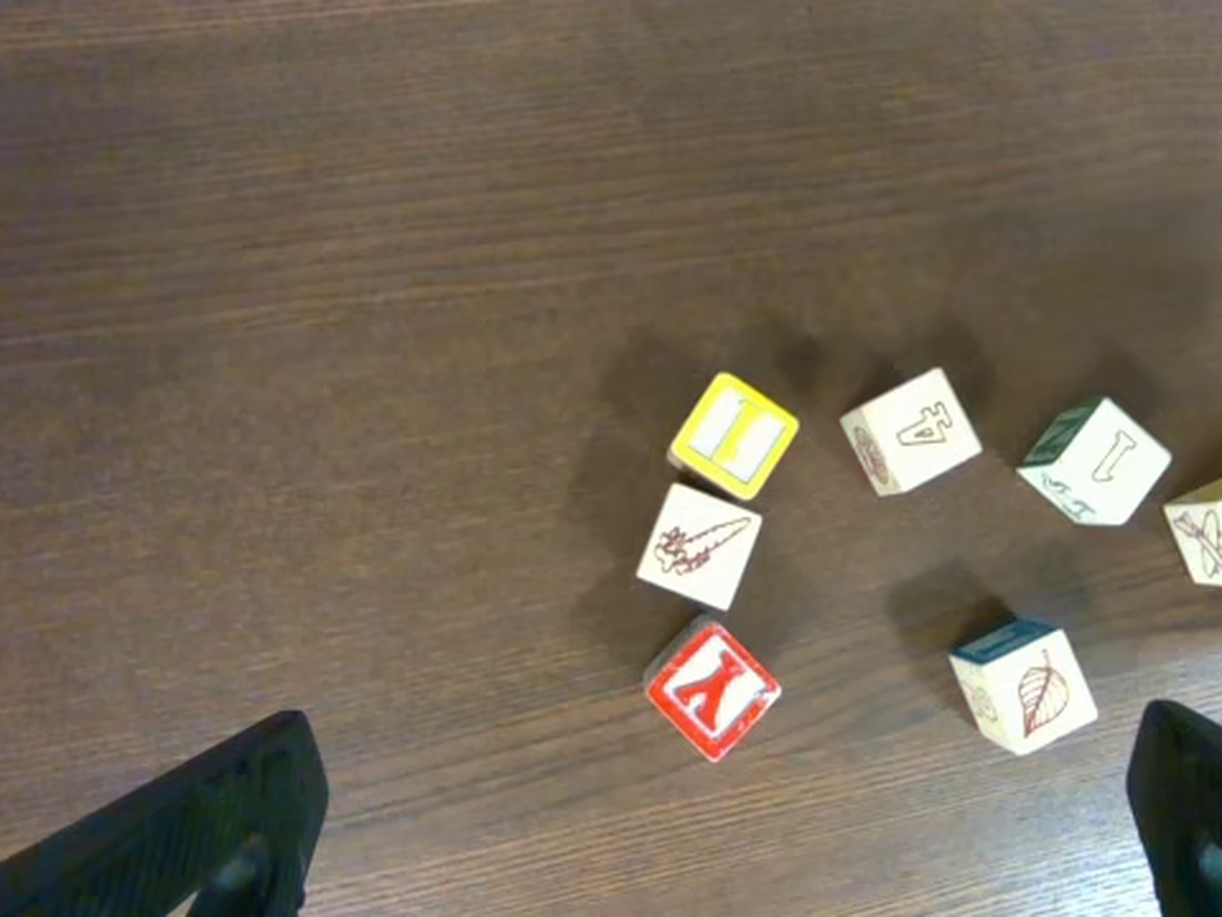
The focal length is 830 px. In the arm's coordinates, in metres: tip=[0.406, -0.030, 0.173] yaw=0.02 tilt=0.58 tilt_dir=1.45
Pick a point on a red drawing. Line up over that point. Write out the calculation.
Red drawing: pixel (683, 548)
Where the gripper would land: (682, 635)
Offset right in the picture ≈ 0.001 m
Offset up in the picture ≈ 0.026 m
Picture right, in the arm's axes = (cos(yaw), sin(yaw)) = (cos(0.02), sin(0.02)) = (1.000, 0.020)
Picture up, in the arm's axes = (-sin(yaw), cos(yaw)) = (-0.020, 1.000)
Move = offset right × picture right + offset up × picture up = 0.001 × (1.000, 0.020) + 0.026 × (-0.020, 1.000) = (0.000, 0.026) m
Goal = tip + move = (0.406, -0.030) + (0.000, 0.026) = (0.406, -0.004) m
Length of the move = √(0.000² + 0.026²) = 0.026 m
Lined up already (within 0.02 m)? 0.026 ≥ 0.02, so no
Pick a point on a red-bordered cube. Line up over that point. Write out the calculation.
Red-bordered cube: pixel (711, 686)
Where the gripper would land: (682, 635)
Offset right in the picture ≈ 0.009 m
Offset up in the picture ≈ -0.015 m
Picture right, in the arm's axes = (cos(yaw), sin(yaw)) = (cos(0.02), sin(0.02)) = (1.000, 0.020)
Picture up, in the arm's axes = (-sin(yaw), cos(yaw)) = (-0.020, 1.000)
Move = offset right × picture right + offset up × picture up = 0.009 × (1.000, 0.020) + (-0.015) × (-0.020, 1.000) = (0.009, -0.015) m
Goal = tip + move = (0.406, -0.030) + (0.009, -0.015) = (0.415, -0.045) m
Length of the move = √(0.009² + (-0.015)²) = 0.017 m
Lined up already (within 0.02 m)? 0.017 < 0.02, so yes
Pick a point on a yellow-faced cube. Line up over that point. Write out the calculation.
Yellow-faced cube: pixel (739, 431)
Where the gripper would land: (682, 635)
Offset right in the picture ≈ 0.016 m
Offset up in the picture ≈ 0.061 m
Picture right, in the arm's axes = (cos(yaw), sin(yaw)) = (cos(0.02), sin(0.02)) = (1.000, 0.020)
Picture up, in the arm's axes = (-sin(yaw), cos(yaw)) = (-0.020, 1.000)
Move = offset right × picture right + offset up × picture up = 0.016 × (1.000, 0.020) + 0.061 × (-0.020, 1.000) = (0.015, 0.061) m
Goal = tip + move = (0.406, -0.030) + (0.015, 0.061) = (0.421, 0.031) m
Length of the move = √(0.015² + 0.061²) = 0.063 m
Lined up already (within 0.02 m)? 0.063 ≥ 0.02, so no
